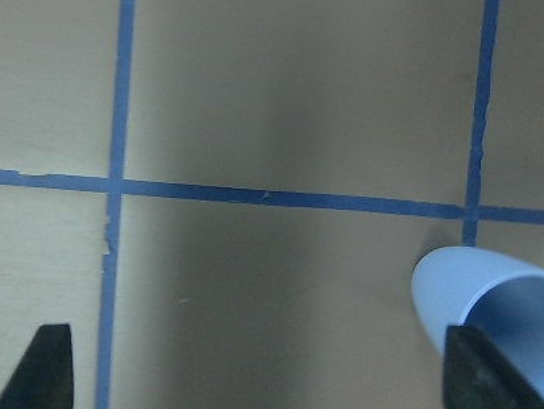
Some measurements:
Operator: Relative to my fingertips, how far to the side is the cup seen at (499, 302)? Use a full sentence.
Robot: The side-to-side move that centers the gripper on the cup seen at (499, 302) is 18.0 cm to the right.
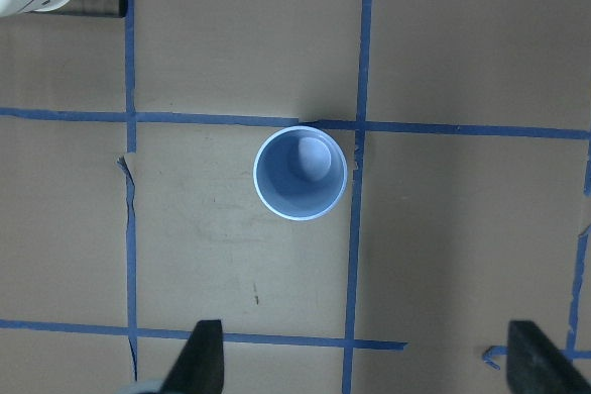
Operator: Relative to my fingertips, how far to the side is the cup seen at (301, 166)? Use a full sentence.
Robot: The side-to-side move that centers the gripper on the cup seen at (301, 166) is 4.1 cm to the left.
